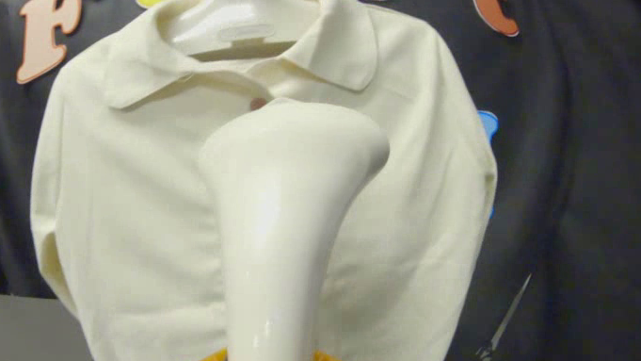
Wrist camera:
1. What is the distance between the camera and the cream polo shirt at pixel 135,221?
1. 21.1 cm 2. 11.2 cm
1
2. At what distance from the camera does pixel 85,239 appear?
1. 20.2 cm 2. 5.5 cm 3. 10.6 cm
1
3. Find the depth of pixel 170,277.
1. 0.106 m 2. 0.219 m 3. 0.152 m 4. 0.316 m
2
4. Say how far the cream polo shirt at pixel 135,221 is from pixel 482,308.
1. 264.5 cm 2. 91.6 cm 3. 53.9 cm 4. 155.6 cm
2
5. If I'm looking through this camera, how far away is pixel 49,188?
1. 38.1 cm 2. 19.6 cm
2
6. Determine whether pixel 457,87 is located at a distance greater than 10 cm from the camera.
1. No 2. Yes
2
